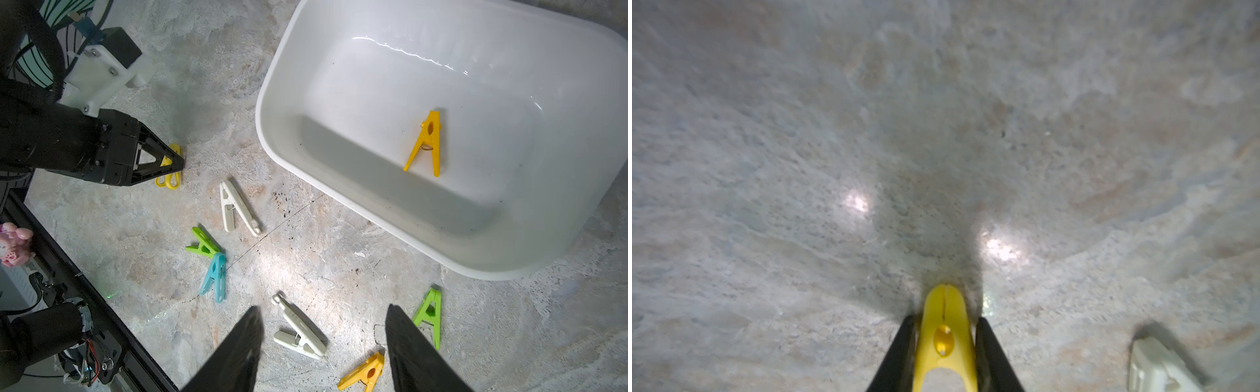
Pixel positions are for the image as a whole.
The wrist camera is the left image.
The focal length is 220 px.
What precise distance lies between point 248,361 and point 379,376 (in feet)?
0.669

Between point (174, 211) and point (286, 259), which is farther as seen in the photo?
point (174, 211)

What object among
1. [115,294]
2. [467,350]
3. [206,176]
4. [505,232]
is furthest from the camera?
[115,294]

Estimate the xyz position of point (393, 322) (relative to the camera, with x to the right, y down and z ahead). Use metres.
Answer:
(0.029, 0.047, 0.086)

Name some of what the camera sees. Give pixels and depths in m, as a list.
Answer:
- storage box (374, 68): 0.231 m
- yellow clothespin (425, 144): 0.210 m

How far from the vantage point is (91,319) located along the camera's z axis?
336 millimetres

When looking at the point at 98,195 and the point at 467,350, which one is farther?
the point at 98,195

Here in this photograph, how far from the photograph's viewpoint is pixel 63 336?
12.31 inches

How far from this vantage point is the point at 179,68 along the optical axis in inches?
12.14

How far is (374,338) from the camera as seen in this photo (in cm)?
22.6

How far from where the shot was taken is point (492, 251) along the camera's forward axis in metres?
0.169

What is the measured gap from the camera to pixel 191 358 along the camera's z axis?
0.951 feet

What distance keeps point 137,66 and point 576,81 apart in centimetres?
38.9

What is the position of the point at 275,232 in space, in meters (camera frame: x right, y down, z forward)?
(-0.051, 0.044, 0.261)

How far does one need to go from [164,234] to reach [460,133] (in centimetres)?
38.0

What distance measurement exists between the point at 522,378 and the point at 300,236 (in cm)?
23.0

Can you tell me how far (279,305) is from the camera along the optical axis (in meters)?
0.257

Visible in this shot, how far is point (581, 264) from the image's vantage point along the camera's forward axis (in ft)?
0.596
